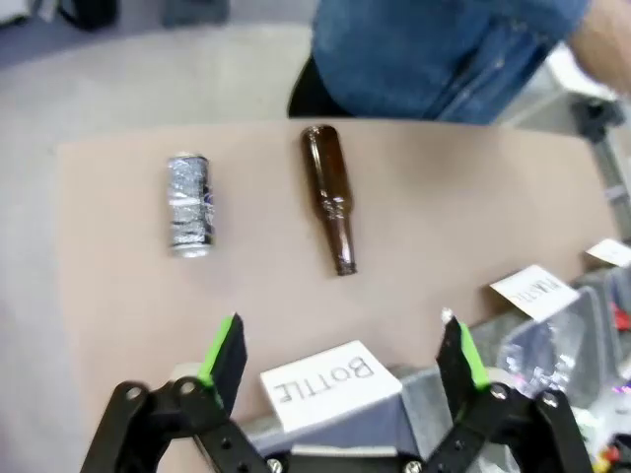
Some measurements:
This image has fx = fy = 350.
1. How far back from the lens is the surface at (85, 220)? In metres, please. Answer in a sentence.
The range from the camera to the surface at (85, 220) is 0.389 m.
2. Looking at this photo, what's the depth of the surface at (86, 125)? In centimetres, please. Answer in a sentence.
The surface at (86, 125) has a depth from the camera of 108.2 cm.
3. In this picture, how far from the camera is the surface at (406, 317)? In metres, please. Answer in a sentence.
The distance between the lens and the surface at (406, 317) is 0.486 m.
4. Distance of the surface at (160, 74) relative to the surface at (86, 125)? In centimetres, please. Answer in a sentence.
A straight line from the surface at (86, 125) to the surface at (160, 74) would be 36.2 cm long.
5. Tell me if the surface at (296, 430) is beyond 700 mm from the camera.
nope
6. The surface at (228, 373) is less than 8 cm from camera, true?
nope
